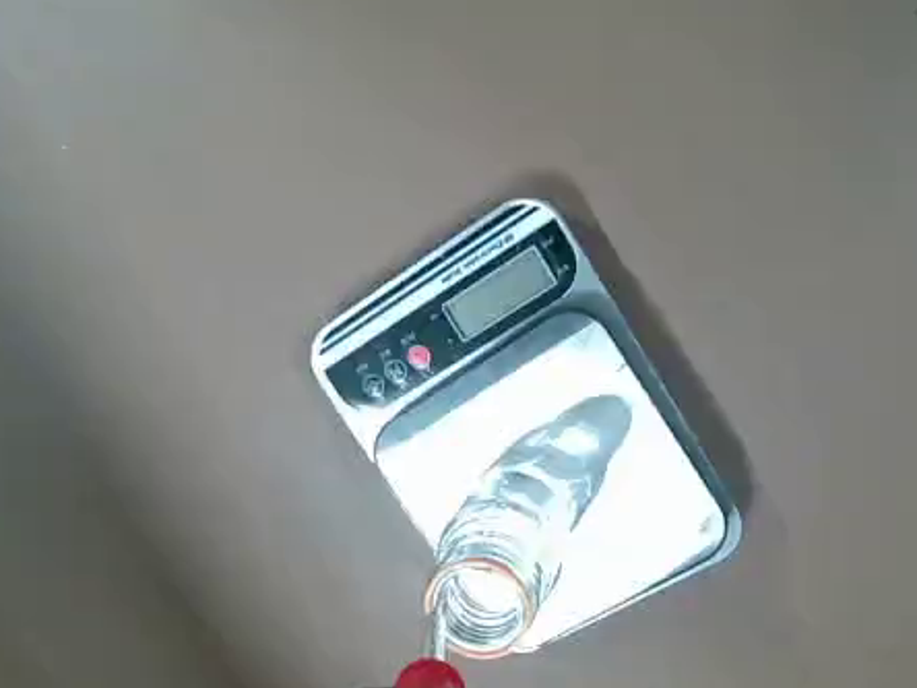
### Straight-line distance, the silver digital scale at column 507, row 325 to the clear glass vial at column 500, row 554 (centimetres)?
12.5 cm.

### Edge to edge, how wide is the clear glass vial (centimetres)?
4.9 cm.

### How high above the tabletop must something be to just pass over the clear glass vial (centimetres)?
13.7 cm.

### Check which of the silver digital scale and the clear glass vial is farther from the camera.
The silver digital scale.

